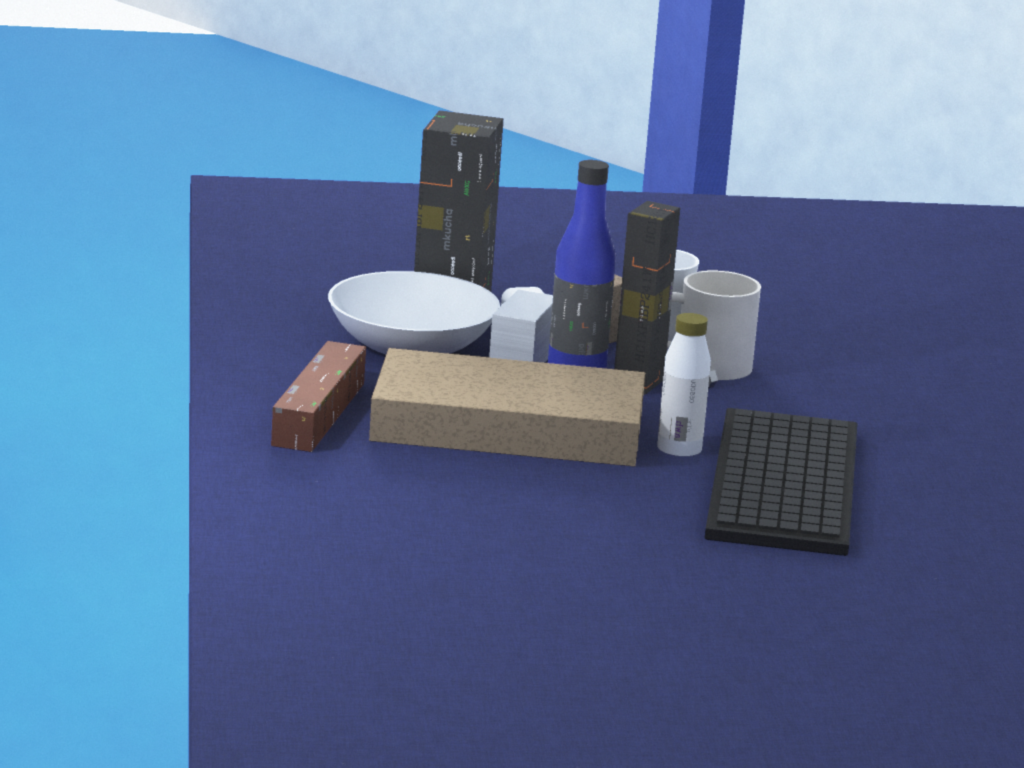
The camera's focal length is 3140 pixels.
Check if pixel x=543, y=438 is closer to camera than pixel x=45, y=226. (yes/no)
Answer:
yes
In this picture, how far from the camera is the box at x=647, y=291?
Answer:
314 centimeters
Would you say the keyboard at x=784, y=482 sits under 700 centimeters away from the camera? (yes/no)
Answer:
yes
Work out how much farther pixel x=15, y=629 lies from the camera than pixel x=427, y=387 does.
Answer:
152 centimeters
What depth does the camera see pixel x=356, y=281 at?
Answer:
329 centimeters
Estimate the distance between the camera and the bottle at x=584, y=276.
Answer:
312 centimeters
How far off is the keyboard at x=784, y=482 from pixel x=543, y=438?
Answer:
23 centimeters
